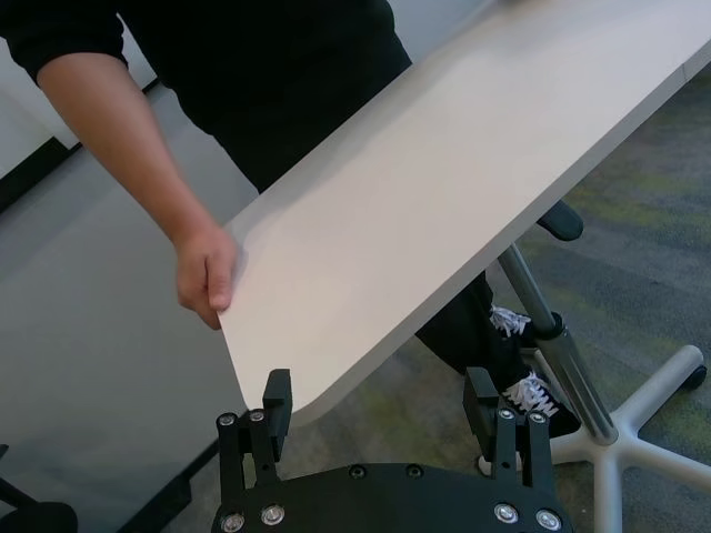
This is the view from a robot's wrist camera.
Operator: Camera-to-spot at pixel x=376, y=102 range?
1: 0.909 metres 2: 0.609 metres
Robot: 2
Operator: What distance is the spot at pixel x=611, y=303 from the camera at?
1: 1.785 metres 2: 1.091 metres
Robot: 2
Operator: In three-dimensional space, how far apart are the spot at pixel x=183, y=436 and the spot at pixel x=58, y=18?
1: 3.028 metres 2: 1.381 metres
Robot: 2
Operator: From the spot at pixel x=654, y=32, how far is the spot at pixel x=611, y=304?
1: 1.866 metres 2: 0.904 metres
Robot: 2
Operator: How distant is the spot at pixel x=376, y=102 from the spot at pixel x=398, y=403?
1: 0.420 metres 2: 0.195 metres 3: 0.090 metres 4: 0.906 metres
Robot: 4
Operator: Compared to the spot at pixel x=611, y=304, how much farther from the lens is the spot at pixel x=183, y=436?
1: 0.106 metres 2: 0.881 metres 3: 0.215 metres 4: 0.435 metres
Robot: 4
